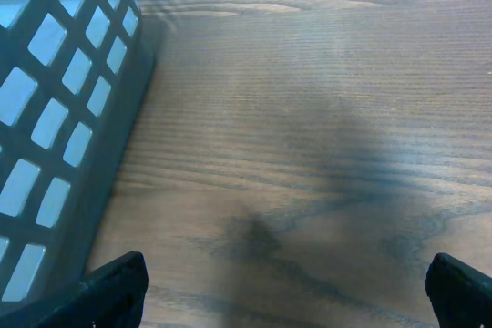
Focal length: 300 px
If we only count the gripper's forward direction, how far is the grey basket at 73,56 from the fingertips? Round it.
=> 10 cm
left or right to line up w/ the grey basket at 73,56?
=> Left
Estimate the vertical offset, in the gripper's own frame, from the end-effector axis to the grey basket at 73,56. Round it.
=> 5 cm up
